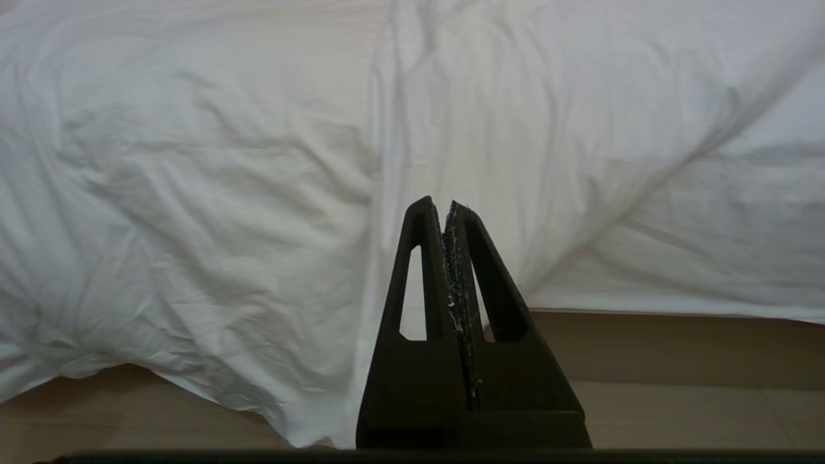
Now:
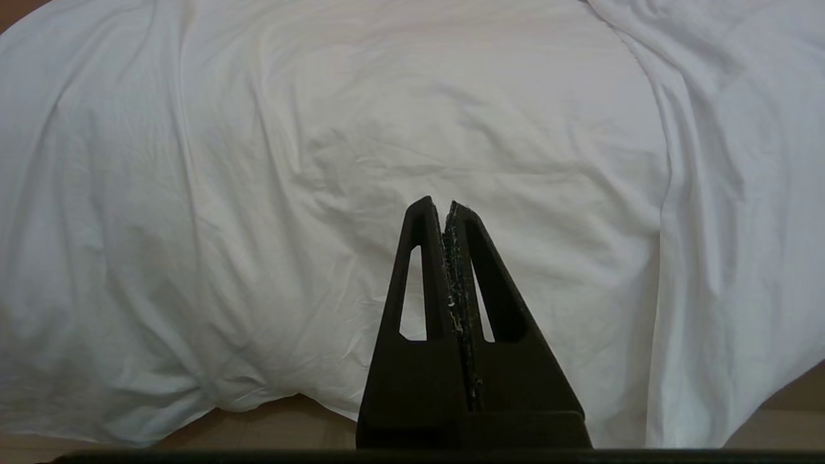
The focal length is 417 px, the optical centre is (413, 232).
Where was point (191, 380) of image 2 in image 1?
[15, 347]
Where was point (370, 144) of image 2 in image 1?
[117, 123]
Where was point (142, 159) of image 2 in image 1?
out of view
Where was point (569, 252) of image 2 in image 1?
[290, 218]
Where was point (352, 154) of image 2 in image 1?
[102, 133]
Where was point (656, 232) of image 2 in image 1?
[367, 199]
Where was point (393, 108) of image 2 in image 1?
[138, 92]
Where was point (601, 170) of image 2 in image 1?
[309, 143]
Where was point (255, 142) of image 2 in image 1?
[19, 123]
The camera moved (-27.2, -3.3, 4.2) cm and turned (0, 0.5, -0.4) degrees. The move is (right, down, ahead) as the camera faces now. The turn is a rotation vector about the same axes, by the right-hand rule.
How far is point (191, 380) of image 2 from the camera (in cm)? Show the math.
Match in image 1: (15, 347)
Lens distortion: small
With the camera's turn undone = (15, 347) rotated by (0, -0.5, 0.4) degrees = (7, 345)
Shift in x = 7 - 191 = -184 px
Pixels from centre = 7 - 413 = -406 px
Depth = (focal length · move right - pixels from centre · move ahead) / shift = (417 · (-27.2) - (-406) · 4.2) / (-184) = (-11342.4 - (-1705.2)) / (-184) = -9637.2 / (-184) = 52.4 cm
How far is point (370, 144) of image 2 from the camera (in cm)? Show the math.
Match in image 1: (117, 123)
Lens distortion: small
With the camera's turn undone = (117, 123) rotated by (0, -0.5, 0.4) degrees = (112, 120)
Shift in x = 112 - 370 = -258 px
Pixels from centre = 112 - 413 = -301 px
Depth = (focal length · move right - pixels from centre · move ahead) / shift = (417 · (-27.2) - (-301) · 4.2) / (-258) = (-11342.4 - (-1264.2)) / (-258) = -10078.2 / (-258) = 39.1 cm
